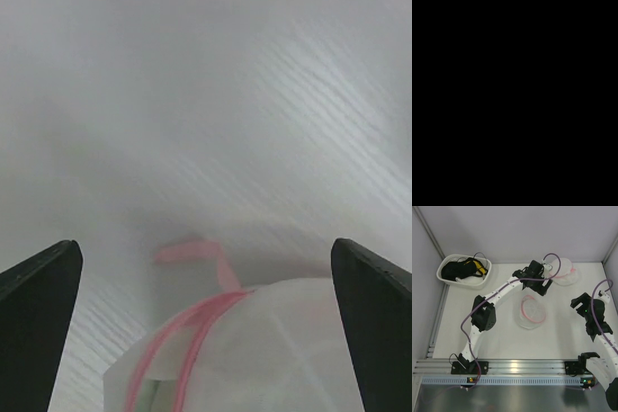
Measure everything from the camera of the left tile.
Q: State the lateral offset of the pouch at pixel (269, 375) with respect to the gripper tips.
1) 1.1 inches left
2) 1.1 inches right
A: 2) 1.1 inches right
